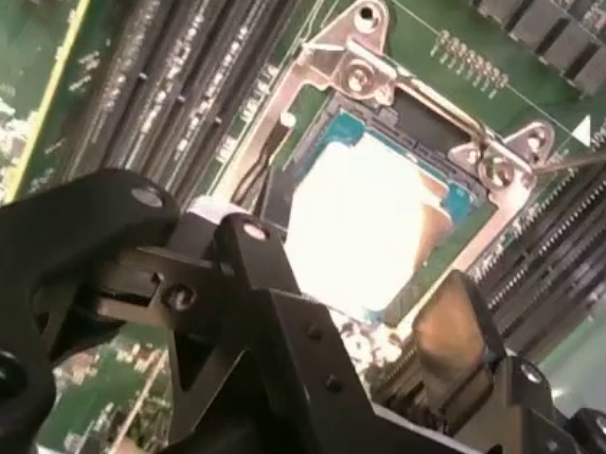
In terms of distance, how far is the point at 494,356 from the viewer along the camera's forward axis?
0.118 metres

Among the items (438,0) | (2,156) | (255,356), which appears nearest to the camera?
(255,356)

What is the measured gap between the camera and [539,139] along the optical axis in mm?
152

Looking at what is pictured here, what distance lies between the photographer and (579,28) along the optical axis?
134mm

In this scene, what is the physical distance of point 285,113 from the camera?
150 millimetres

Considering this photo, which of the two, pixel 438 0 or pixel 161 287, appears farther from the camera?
pixel 438 0

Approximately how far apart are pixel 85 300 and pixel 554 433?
0.082 m

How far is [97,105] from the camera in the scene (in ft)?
0.491

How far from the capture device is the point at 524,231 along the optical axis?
0.165 metres

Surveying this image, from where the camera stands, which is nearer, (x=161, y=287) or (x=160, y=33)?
(x=161, y=287)

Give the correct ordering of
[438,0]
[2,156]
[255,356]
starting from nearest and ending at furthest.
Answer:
[255,356], [438,0], [2,156]

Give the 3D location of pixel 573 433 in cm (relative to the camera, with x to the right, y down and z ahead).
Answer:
(5.4, 4.1, 10.7)

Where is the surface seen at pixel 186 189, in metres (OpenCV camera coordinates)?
(-0.032, -0.010, 0.160)

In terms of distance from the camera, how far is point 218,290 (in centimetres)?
10.4

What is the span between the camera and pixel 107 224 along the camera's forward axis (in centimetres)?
9.2

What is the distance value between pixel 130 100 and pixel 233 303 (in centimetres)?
7.3

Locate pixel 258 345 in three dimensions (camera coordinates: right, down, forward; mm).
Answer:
(-7, 18, 88)

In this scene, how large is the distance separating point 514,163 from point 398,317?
0.060 metres

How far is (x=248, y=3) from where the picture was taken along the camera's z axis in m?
0.139

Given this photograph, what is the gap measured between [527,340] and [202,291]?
4.89 inches

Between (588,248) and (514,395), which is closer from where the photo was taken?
(514,395)

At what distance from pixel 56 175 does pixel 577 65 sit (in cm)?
13.5

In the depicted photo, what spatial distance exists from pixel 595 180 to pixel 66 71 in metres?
0.134
